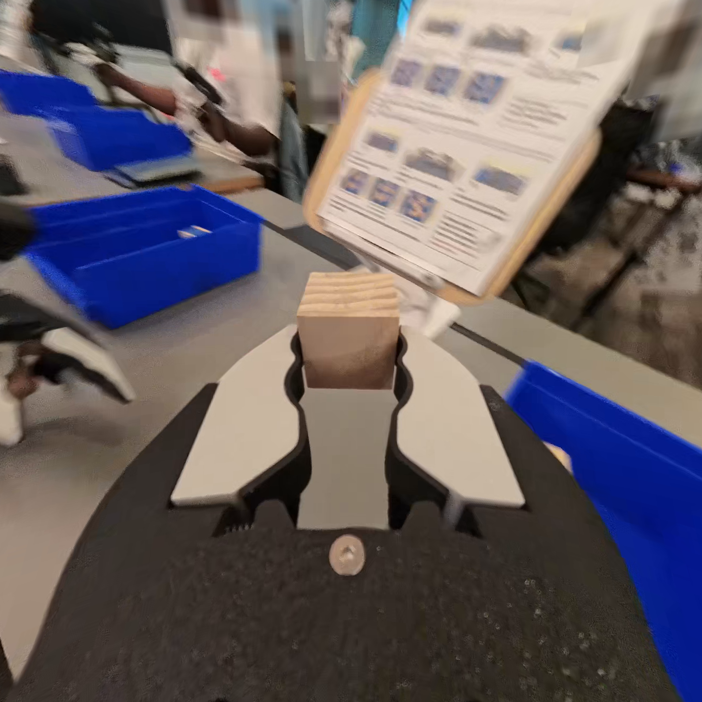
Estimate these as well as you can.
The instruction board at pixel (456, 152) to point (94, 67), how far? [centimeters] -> 312.8 centimeters.
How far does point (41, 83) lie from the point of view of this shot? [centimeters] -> 110.1 centimeters.
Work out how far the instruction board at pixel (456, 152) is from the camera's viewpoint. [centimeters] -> 36.7 centimeters.
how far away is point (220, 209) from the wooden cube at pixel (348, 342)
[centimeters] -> 59.1 centimeters.
